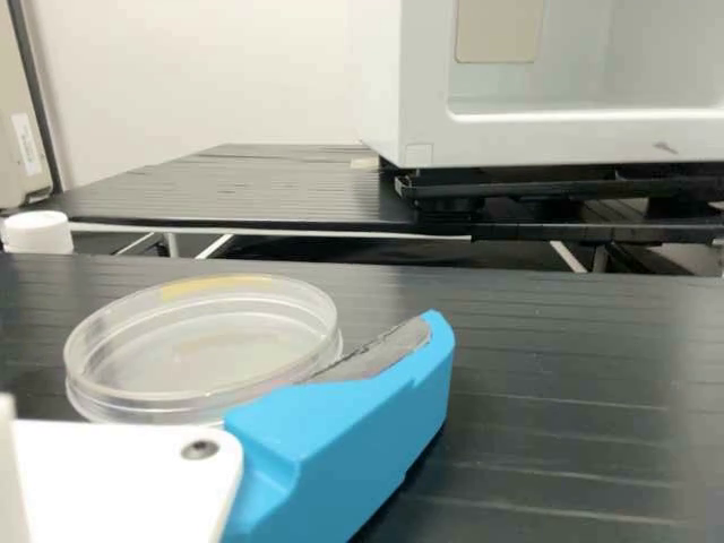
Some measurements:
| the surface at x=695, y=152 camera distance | 13.3 in |
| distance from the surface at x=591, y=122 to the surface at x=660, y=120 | 1.7 in |
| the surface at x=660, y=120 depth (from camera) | 13.2 in |
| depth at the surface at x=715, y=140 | 13.2 in |
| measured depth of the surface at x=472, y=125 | 13.5 in |
